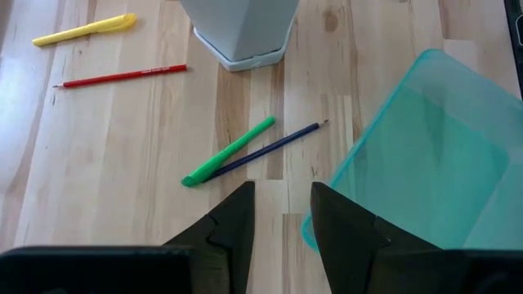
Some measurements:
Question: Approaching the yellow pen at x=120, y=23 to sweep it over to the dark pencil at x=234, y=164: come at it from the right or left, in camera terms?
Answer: left

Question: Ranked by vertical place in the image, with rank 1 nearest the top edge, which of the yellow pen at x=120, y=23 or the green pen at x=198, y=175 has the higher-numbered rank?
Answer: the green pen

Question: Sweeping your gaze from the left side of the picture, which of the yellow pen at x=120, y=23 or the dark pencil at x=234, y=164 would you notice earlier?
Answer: the yellow pen

